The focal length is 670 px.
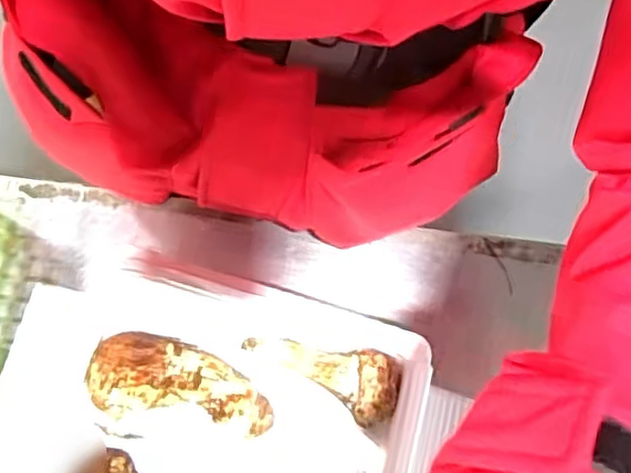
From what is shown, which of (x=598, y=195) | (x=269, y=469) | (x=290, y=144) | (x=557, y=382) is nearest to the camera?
(x=557, y=382)

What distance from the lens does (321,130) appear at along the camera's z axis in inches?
15.80

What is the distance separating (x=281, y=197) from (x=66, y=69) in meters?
0.163

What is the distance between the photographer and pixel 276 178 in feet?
1.440

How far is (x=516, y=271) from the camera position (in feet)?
1.920

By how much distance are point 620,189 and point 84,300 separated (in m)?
0.442

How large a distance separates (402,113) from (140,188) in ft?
0.812

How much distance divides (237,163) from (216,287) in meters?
0.086

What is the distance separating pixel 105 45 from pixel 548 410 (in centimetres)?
29.4

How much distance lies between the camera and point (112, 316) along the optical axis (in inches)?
22.85

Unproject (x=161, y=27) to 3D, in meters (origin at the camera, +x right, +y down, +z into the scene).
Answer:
(-0.087, -0.119, 0.366)

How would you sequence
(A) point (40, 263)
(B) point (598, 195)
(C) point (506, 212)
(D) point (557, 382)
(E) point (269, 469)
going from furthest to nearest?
1. (C) point (506, 212)
2. (A) point (40, 263)
3. (E) point (269, 469)
4. (B) point (598, 195)
5. (D) point (557, 382)

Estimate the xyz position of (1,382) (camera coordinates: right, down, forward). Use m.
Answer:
(-0.250, 0.114, 0.537)

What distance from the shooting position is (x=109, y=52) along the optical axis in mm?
371

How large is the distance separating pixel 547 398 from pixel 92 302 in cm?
43.9

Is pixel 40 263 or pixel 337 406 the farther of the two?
pixel 40 263

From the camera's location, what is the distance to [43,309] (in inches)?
21.93

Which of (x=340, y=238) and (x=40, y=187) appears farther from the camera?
(x=40, y=187)

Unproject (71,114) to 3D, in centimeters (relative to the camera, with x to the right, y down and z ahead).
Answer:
(-15.0, -7.6, 40.1)

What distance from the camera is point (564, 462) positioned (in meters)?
0.202

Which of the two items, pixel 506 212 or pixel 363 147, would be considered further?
pixel 506 212

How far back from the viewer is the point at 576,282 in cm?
26.8

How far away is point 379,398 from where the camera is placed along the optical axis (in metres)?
0.426
